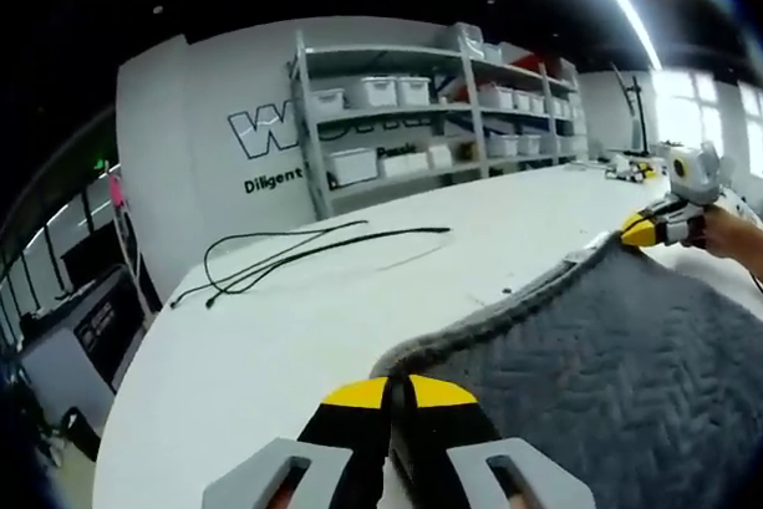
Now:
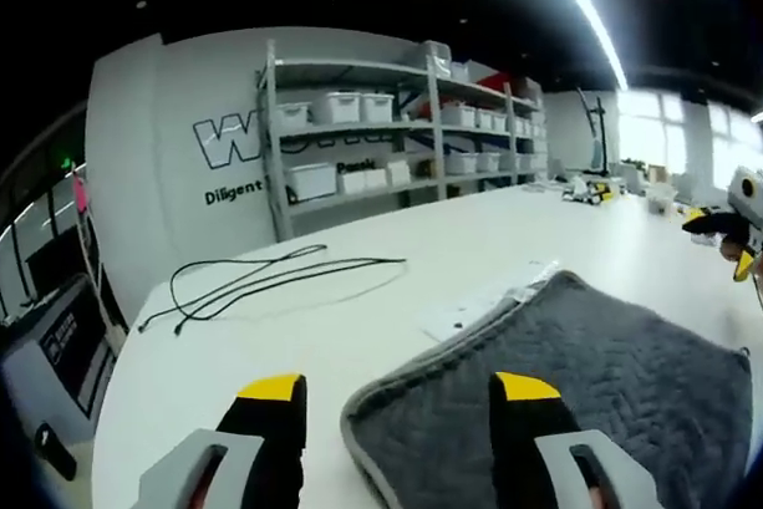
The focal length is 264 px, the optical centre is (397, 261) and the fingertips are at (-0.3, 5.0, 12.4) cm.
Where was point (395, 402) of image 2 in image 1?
[436, 367]
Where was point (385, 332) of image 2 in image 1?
[428, 298]
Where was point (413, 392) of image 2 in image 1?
[458, 356]
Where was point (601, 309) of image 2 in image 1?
[656, 277]
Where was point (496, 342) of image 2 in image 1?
[550, 305]
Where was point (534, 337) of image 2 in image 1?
[590, 302]
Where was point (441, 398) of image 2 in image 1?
[490, 365]
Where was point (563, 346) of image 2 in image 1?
[620, 313]
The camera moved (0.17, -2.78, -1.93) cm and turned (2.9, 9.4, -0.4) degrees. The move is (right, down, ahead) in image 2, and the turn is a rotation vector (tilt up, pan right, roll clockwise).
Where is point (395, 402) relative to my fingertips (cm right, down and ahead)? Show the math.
Match in image 1: (436, 367)
Lens distortion: too large to triangulate
Estimated depth ≈ 16.2 cm
Right of the camera ≈ -0.1 cm
Down from the camera ≈ 9.6 cm
Offset = (right, down, depth) − fingertips = (-0.1, 9.6, 16.2) − (-0.3, 5.0, 12.4) = (0.2, 4.6, 3.8) cm
Between the fingers? no
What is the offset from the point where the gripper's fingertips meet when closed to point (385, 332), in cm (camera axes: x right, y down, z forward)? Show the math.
Match in image 1: (428, 298)
Lens distortion: too large to triangulate
Estimated depth ≈ 29.1 cm
Right of the camera ≈ -1.3 cm
Down from the camera ≈ 8.1 cm
Offset = (right, down, depth) − fingertips = (-1.3, 8.1, 29.1) − (-0.3, 5.0, 12.4) = (-1.0, 3.1, 16.7) cm
Between the fingers? no
